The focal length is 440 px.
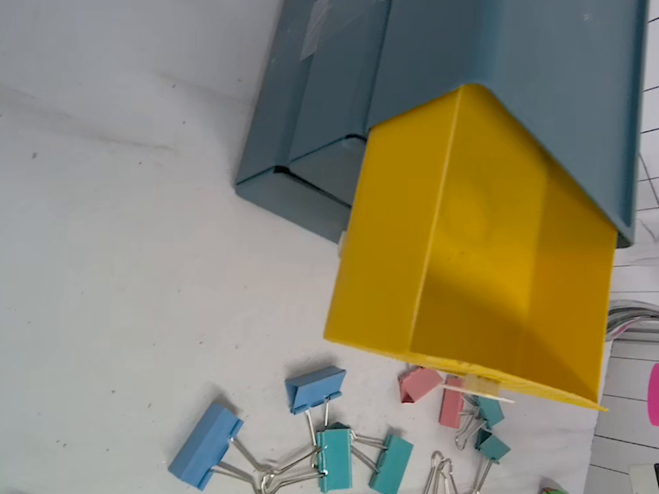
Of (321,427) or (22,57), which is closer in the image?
(22,57)

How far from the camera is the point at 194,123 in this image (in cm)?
34.3

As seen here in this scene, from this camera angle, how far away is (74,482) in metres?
0.275

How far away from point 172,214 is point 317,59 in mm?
141

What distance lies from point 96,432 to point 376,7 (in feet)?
0.960

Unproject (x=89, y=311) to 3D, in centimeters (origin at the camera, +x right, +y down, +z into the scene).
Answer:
(-14.8, 3.9, 28.9)

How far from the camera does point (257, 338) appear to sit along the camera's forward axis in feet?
1.175

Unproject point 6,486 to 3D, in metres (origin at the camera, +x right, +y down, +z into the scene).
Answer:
(-0.179, 0.126, 0.256)

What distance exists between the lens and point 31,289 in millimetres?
272

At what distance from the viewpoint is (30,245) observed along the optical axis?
0.901 feet

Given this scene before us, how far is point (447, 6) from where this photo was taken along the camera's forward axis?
0.684ft

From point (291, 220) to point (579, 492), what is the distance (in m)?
0.692

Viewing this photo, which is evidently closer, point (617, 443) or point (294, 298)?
point (294, 298)

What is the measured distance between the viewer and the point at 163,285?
12.50 inches

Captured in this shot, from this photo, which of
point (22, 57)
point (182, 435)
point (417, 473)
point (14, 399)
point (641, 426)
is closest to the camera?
point (14, 399)

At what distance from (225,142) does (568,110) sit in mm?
240

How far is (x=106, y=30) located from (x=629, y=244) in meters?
0.365

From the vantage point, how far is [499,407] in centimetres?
53.7

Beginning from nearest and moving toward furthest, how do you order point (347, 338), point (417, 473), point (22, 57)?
point (347, 338) < point (22, 57) < point (417, 473)

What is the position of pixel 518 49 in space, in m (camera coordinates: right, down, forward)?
(0.086, -0.083, 0.201)

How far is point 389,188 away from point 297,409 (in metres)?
0.226

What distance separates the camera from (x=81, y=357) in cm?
28.3

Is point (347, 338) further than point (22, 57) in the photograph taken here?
No
